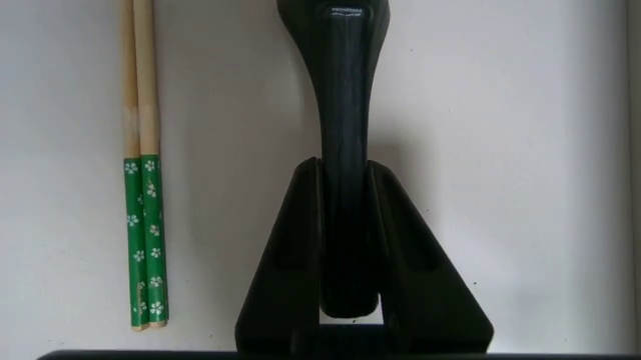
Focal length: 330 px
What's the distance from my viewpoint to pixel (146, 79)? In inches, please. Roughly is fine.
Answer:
approx. 6 inches
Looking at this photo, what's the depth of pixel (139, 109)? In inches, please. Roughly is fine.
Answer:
approx. 6 inches
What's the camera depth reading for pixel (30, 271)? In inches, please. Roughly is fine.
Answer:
approx. 6 inches
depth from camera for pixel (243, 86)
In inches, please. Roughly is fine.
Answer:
approx. 6 inches
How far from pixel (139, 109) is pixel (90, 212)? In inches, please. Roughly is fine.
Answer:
approx. 2 inches
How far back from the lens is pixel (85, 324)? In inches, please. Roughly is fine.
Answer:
approx. 6 inches
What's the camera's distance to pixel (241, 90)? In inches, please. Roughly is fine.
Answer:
approx. 6 inches
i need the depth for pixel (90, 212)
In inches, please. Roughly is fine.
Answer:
approx. 6 inches
